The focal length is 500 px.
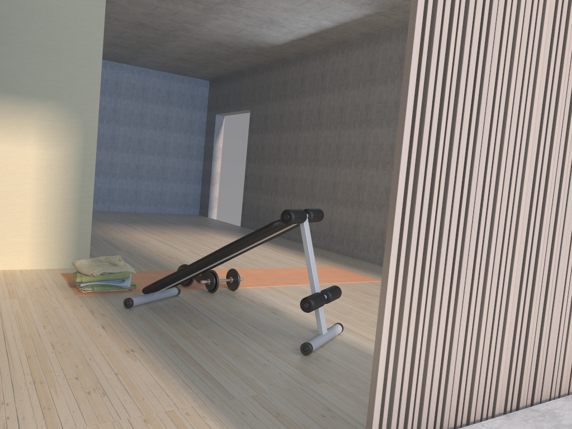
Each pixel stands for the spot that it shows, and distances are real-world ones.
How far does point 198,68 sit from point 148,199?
2.71 metres

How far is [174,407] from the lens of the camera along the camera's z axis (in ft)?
6.24

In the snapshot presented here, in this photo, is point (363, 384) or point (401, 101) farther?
point (363, 384)

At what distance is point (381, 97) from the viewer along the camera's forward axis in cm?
590

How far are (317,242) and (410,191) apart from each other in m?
5.67

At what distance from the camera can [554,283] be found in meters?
1.61

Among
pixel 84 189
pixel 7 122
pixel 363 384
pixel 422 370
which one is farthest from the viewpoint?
pixel 84 189

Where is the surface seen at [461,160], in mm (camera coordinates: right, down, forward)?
(460, -143, 1302)

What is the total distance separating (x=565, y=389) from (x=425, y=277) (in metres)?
0.89

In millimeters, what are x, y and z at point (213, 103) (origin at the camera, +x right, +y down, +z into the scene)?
(-1454, -2241, 9960)

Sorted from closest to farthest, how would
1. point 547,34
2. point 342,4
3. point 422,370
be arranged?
point 422,370
point 547,34
point 342,4

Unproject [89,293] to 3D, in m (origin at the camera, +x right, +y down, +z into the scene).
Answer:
(-1.35, 0.54, 3.41)

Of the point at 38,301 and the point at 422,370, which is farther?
the point at 38,301

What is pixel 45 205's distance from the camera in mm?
3998

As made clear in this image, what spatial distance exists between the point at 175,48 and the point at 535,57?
7075mm

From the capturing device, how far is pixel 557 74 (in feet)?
4.89

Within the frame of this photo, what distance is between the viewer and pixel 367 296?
4108mm

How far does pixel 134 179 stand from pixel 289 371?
312 inches

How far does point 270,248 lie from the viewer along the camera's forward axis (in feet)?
21.0

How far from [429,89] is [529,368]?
0.98 meters

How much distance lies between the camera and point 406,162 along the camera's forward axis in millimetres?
1190

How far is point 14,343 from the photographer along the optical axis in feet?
7.85
